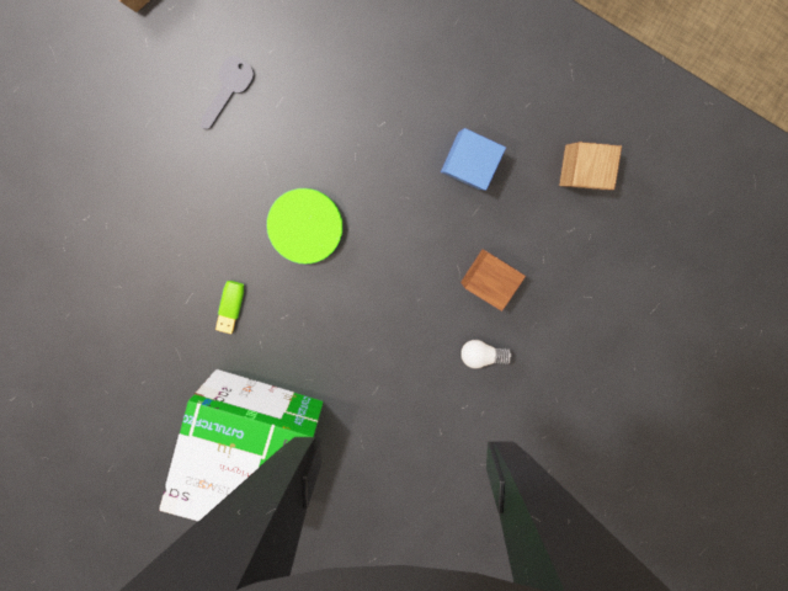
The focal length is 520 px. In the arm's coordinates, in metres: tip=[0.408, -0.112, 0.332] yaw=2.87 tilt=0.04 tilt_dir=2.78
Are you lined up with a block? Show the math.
Block: at (491, 280)
Going straight down, the gripper lands at: (391, 276)
Gap right in the picture ~ 0.072 m
Gap up in the picture ~ 0.002 m
Picture right, in the arm's axes = (cos(yaw), sin(yaw)) = (cos(2.87), sin(2.87)) = (-0.963, 0.268)
Picture up, in the arm's axes = (-sin(yaw), cos(yaw)) = (-0.268, -0.963)
Move = gap right * picture right + gap up * picture up = 0.072 * (-0.963, 0.268) + 0.002 * (-0.268, -0.963) = (-0.070, 0.017) m
Target = tip + move = (0.408, -0.112) + (-0.070, 0.017) = (0.338, -0.095) m
Length of the move = sqrt((-0.070)**2 + 0.017**2) = 0.072 m
Lined up (within 0.02 m)? 0.072 >= 0.02, so no
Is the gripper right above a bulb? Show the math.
Bulb: at (483, 355)
Going straight down, the gripper lands at: (391, 276)
Gap right in the picture ~ 0.069 m
Gap up in the picture ~ -0.054 m
Picture right, in the arm's axes = (cos(yaw), sin(yaw)) = (cos(2.87), sin(2.87)) = (-0.963, 0.268)
Picture up, in the arm's axes = (-sin(yaw), cos(yaw)) = (-0.268, -0.963)
Move = gap right * picture right + gap up * picture up = 0.069 * (-0.963, 0.268) + (-0.054) * (-0.268, -0.963) = (-0.052, 0.070) m
Target = tip + move = (0.408, -0.112) + (-0.052, 0.070) = (0.356, -0.042) m
Length of the move = sqrt((-0.052)**2 + 0.070**2) = 0.087 m
Lined up (within 0.02 m)? 0.087 >= 0.02, so no
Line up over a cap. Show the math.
Cap: at (304, 225)
Going straight down, the gripper lands at: (391, 276)
Gap right in the picture ~ -0.063 m
Gap up in the picture ~ 0.039 m
Picture right, in the arm's axes = (cos(yaw), sin(yaw)) = (cos(2.87), sin(2.87)) = (-0.963, 0.268)
Picture up, in the arm's axes = (-sin(yaw), cos(yaw)) = (-0.268, -0.963)
Move = gap right * picture right + gap up * picture up = -0.063 * (-0.963, 0.268) + 0.039 * (-0.268, -0.963) = (0.050, -0.054) m
Target = tip + move = (0.408, -0.112) + (0.050, -0.054) = (0.458, -0.166) m
Length of the move = sqrt(0.050**2 + (-0.054)**2) = 0.074 m
Lined up before the move (within 0.02 m)? 0.074 >= 0.02, so no
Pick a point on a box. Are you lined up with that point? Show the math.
Box: at (230, 438)
Going straight down, the gripper lands at: (391, 276)
Gap right in the picture ~ -0.108 m
Gap up in the picture ~ -0.103 m
Picture right, in the arm's axes = (cos(yaw), sin(yaw)) = (cos(2.87), sin(2.87)) = (-0.963, 0.268)
Picture up, in the arm's axes = (-sin(yaw), cos(yaw)) = (-0.268, -0.963)
Move = gap right * picture right + gap up * picture up = -0.108 * (-0.963, 0.268) + (-0.103) * (-0.268, -0.963) = (0.132, 0.070) m
Target = tip + move = (0.408, -0.112) + (0.132, 0.070) = (0.540, -0.042) m
Length of the move = sqrt(0.132**2 + 0.070**2) = 0.149 m
Lined up (within 0.02 m)? 0.149 >= 0.02, so no
